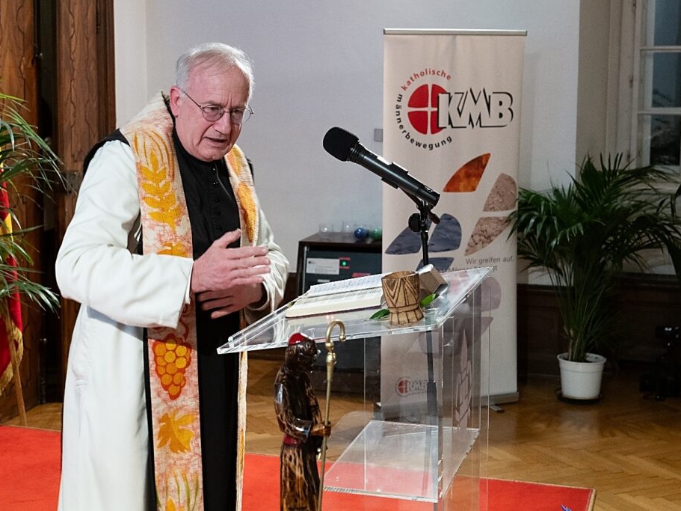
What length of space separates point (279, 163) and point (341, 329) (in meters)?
4.79

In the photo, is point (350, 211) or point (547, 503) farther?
point (350, 211)

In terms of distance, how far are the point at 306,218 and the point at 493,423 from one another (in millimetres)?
2098

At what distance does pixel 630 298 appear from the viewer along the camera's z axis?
6.15 metres

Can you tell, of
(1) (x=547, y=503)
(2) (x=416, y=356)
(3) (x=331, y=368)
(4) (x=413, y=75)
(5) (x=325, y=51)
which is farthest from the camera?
(5) (x=325, y=51)

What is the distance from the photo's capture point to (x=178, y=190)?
7.78 ft

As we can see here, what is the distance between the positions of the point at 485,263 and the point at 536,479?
4.74ft

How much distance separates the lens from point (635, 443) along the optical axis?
15.9ft

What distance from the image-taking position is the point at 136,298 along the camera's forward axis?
211cm

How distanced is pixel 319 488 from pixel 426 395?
1.23 feet

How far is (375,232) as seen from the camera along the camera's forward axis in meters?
6.17

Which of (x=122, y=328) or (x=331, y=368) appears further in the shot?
(x=122, y=328)

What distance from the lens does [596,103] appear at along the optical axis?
6324 mm

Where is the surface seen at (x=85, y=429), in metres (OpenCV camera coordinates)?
(-0.59, 0.40, 2.25)

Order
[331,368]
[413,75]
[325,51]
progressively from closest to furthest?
1. [331,368]
2. [413,75]
3. [325,51]

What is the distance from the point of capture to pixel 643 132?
256 inches

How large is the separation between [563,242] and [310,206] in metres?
1.84

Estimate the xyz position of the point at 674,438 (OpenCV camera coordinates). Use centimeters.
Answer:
(169, 93, 493)

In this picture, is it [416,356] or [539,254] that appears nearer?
[416,356]

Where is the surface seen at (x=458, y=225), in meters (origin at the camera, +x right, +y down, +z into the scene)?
(0.64, -0.16, 5.31)

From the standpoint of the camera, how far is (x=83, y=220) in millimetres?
2176

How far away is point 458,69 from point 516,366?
1.83 metres

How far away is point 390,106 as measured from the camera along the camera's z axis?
5.19 meters
